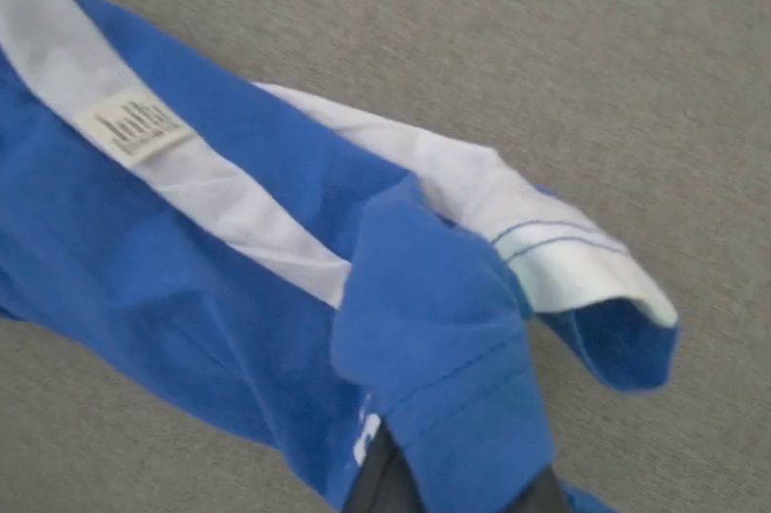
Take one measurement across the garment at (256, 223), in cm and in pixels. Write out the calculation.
Actual span ≈ 12.9 cm
Opposite edges: (159, 397), (325, 102)
Apparent span = √((325 - 159)² + (397 - 102)²) = 338 px
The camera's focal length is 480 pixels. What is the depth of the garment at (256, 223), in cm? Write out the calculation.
Distance from the camera = focal length × actual span / apparent span = 480 × 12.9 / 338 = 18.3 cm
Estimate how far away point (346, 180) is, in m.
0.172
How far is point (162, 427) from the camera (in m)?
0.195
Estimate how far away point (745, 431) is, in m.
0.190
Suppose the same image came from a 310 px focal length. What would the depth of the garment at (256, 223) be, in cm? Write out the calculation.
Distance from the camera = focal length × actual span / apparent span = 310 × 12.9 / 338 = 11.8 cm
